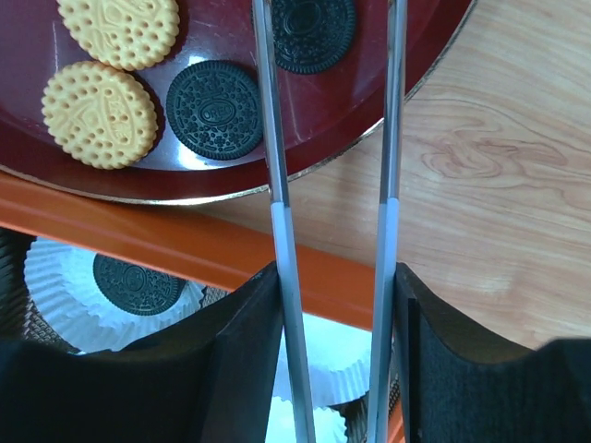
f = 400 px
sideways alignment to the dark red plate at column 22, row 45:
Left: 14.3 cm
the golden cookie at column 98, row 108 depth along approach from the jaw tips:
7.2 cm
tool tip to the dark red plate at column 22, row 45 along axis:
9.2 cm
fingertip distance (the black cookie at column 212, row 101):
9.8 cm
the golden cookie at column 98, row 108 sideways distance from gripper:
Left: 11.1 cm
